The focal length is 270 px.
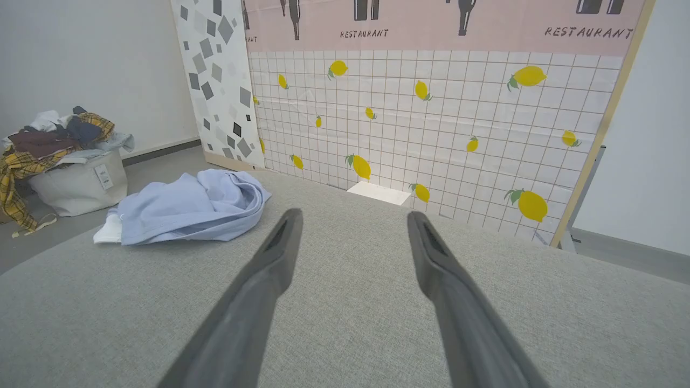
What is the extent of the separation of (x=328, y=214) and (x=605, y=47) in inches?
28.78

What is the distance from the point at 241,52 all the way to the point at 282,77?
0.24 metres

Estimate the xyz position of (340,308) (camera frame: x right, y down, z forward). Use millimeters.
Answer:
(-4, 112, 255)

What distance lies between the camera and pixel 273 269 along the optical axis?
7.5 cm

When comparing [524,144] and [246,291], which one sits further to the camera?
[524,144]

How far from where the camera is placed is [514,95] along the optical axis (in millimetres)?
693

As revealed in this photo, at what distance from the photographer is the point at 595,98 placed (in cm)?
60.8

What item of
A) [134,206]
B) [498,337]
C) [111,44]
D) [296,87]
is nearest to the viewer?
[498,337]

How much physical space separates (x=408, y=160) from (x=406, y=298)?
718 mm

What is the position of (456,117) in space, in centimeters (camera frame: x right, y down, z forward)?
(33.6, -22.8, 79.2)

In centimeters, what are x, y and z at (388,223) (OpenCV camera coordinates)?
(6.6, 4.7, 39.8)

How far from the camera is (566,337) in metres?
0.22

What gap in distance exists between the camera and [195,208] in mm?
342

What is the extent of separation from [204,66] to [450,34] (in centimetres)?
116.3

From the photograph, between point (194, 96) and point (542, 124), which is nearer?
point (542, 124)

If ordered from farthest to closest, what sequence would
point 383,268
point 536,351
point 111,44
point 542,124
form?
point 111,44 > point 542,124 > point 383,268 > point 536,351

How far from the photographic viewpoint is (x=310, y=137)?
1123mm

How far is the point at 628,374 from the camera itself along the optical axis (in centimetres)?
19.3

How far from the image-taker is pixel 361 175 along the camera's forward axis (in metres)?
1.06

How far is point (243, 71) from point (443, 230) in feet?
3.78

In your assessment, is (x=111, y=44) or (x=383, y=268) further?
(x=111, y=44)

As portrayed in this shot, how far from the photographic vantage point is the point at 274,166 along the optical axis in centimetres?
131.3

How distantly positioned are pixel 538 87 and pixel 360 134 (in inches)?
21.62
